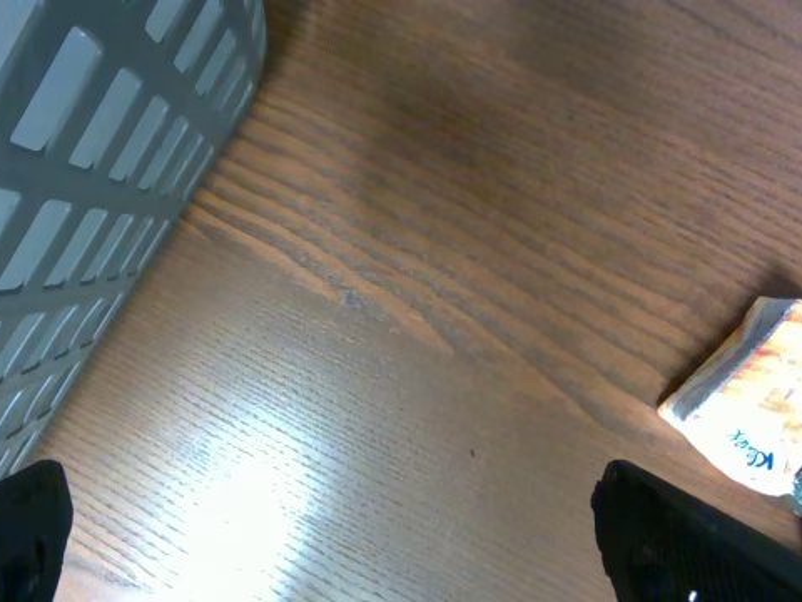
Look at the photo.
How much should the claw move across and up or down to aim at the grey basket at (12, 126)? Left: 59 millimetres, up: 57 millimetres.
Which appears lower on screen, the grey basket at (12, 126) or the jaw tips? The jaw tips.
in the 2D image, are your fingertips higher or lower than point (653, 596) Higher.
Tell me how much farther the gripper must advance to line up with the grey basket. 37 millimetres.
